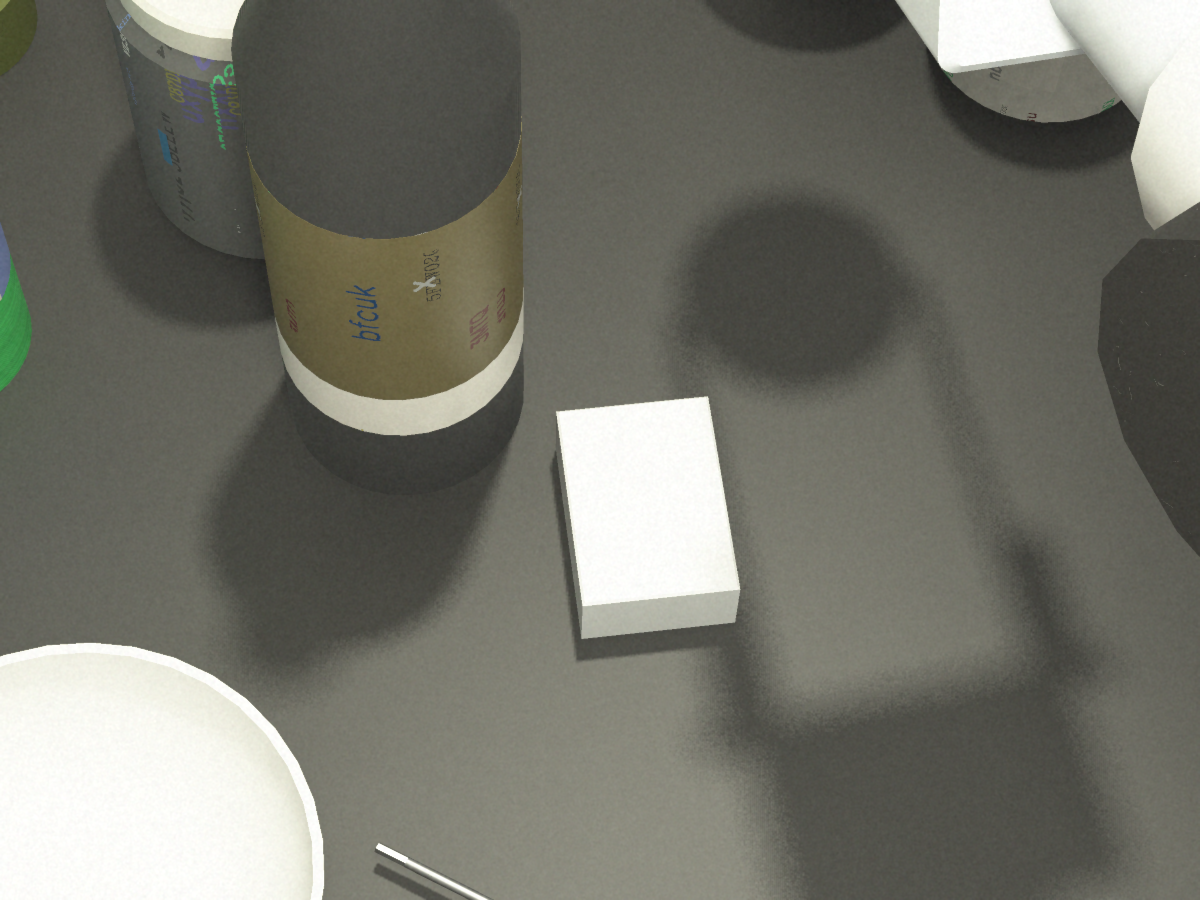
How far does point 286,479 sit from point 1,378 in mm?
99

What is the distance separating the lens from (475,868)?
78.2 centimetres

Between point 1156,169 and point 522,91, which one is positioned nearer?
point 1156,169

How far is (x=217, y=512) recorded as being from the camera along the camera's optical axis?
83.6 centimetres

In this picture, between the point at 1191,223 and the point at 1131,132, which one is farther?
the point at 1131,132

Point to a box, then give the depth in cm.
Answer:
[646, 517], 80.9 cm

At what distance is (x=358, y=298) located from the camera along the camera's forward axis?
0.74 m

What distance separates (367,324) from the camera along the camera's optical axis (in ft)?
2.45

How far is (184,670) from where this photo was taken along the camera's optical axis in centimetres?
76.0

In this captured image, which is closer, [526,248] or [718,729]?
[718,729]

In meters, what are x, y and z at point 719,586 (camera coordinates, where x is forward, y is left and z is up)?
(0.799, -0.036, -0.041)

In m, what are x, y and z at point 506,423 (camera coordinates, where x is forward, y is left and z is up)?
(0.837, 0.030, 0.008)

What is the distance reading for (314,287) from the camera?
29.12 inches

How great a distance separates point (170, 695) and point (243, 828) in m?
0.04

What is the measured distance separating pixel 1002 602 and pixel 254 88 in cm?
29.6

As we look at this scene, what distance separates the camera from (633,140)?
90.6 centimetres

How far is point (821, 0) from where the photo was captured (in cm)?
93.6

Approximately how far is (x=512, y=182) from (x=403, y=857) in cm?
20.1
